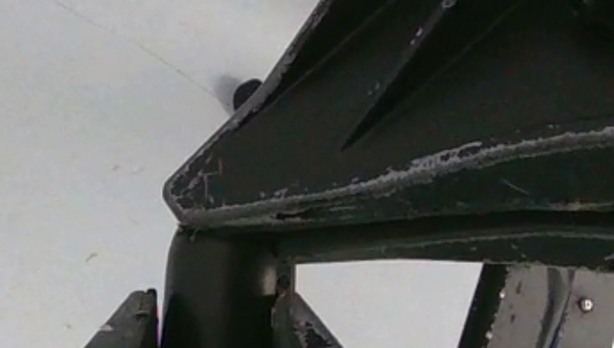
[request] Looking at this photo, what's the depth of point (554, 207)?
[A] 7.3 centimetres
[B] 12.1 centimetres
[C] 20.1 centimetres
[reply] B
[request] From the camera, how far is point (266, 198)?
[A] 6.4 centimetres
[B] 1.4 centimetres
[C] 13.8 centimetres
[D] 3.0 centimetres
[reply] C
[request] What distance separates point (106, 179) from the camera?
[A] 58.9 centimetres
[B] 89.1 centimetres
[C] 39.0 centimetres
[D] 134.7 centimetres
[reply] C
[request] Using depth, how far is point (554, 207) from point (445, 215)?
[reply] 1.8 centimetres
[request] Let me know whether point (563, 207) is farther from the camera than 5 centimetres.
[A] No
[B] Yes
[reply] B
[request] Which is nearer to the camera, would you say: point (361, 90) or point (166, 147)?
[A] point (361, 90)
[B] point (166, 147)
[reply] A
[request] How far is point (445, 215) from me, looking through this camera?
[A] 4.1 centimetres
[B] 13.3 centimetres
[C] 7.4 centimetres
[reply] B
